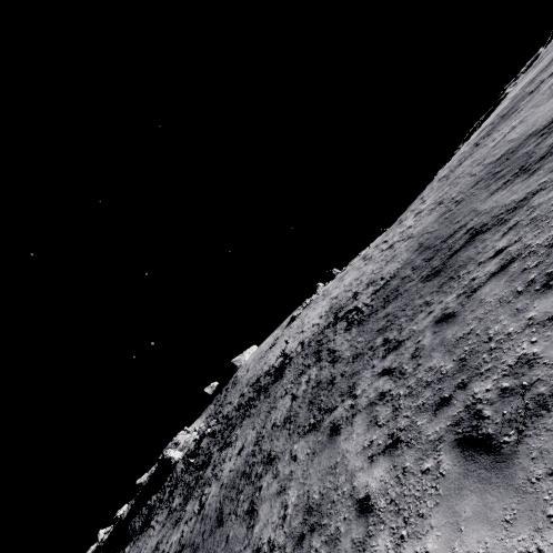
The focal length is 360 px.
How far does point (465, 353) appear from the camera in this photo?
568 centimetres

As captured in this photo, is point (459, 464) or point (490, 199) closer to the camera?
point (459, 464)

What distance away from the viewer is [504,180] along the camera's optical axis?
1192 cm

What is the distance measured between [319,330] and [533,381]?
2062cm

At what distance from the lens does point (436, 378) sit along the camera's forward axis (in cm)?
611

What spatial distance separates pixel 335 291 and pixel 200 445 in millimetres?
20983

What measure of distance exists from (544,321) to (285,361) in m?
25.1

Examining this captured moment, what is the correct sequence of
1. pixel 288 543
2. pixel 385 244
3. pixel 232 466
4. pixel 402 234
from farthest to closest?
pixel 385 244, pixel 402 234, pixel 232 466, pixel 288 543

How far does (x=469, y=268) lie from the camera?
29.0ft

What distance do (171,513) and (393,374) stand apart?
979 inches

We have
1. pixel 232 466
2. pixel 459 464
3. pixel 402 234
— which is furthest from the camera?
pixel 402 234

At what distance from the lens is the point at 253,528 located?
32.0 feet

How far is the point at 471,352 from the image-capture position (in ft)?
18.1

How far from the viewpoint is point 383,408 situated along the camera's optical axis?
297 inches

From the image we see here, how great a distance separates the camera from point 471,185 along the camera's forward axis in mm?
15604

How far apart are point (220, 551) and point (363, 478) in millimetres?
7253

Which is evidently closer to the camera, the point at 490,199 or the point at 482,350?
the point at 482,350

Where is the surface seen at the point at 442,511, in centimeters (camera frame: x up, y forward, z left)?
(-258, 381, -184)

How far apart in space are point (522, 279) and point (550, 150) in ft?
22.6

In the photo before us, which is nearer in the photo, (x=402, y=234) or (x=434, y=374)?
(x=434, y=374)

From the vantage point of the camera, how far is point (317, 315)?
32.1 metres

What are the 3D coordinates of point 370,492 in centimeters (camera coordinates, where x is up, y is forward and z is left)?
(-343, 561, -152)

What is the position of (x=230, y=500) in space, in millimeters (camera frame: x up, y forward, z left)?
(-8405, 13706, 1653)
